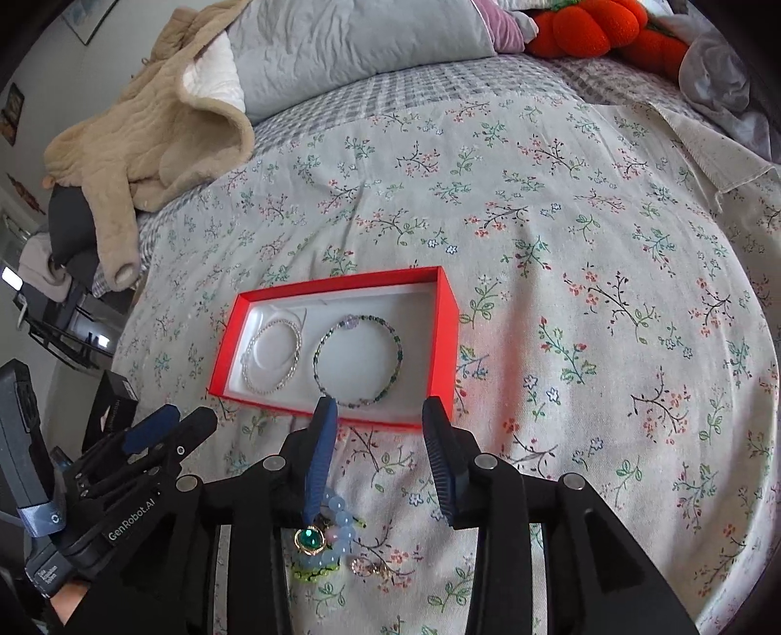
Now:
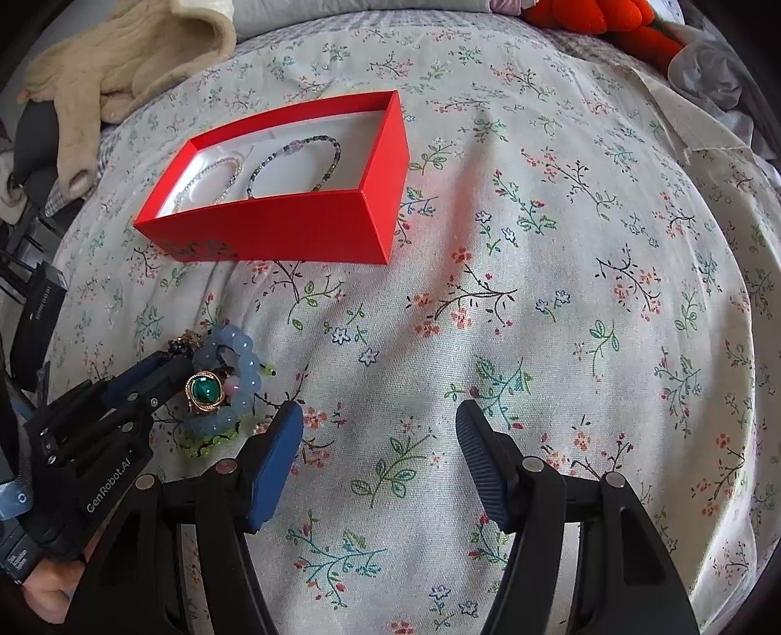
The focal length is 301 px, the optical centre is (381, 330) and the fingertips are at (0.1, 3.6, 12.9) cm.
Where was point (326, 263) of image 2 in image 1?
[397, 433]
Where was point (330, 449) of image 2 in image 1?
[411, 576]
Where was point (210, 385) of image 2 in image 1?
[314, 536]
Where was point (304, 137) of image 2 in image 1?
[359, 313]
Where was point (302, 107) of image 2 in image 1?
[349, 278]
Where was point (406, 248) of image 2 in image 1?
[464, 418]
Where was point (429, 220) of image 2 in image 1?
[483, 384]
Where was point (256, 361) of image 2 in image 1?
[350, 517]
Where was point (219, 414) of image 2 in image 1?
[324, 555]
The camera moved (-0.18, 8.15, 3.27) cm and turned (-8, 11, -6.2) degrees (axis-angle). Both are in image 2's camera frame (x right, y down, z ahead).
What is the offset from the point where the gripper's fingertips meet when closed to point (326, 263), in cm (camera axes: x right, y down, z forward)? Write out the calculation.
Same point in image 1: (397, 433)
Lens distortion: small
With the camera's turn undone = (397, 433) rotated by (8, -11, 6.2) degrees = (331, 387)
Disparity in y = 387 - 263 = 124 px
Pixels from centre = 387 - 330 = 57 px
Depth = (focal length * move down - pixels from centre * move ahead) / disparity = (301 * 8.15 - 57 * 3.27) / 124 = (2453.15 - 186.39) / 124 = 2266.76 / 124 = 18.3 cm
Right of the camera ~ -3.4 cm
Down from the camera ~ -4.2 cm
Offset = (right, down, depth) - fingertips = (-3.4, -4.2, 18.3) - (0.1, 3.6, 12.9) = (-3.5, -7.8, 5.4) cm
Between the fingers? no
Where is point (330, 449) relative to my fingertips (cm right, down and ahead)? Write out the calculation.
Same point in image 1: (411, 576)
Lens distortion: too large to triangulate
Depth ~ 13.5 cm
Right of the camera ~ -2.5 cm
Down from the camera ~ 5.7 cm
Offset = (right, down, depth) - fingertips = (-2.5, 5.7, 13.5) - (0.1, 3.6, 12.9) = (-2.6, 2.1, 0.6) cm
Between the fingers? no
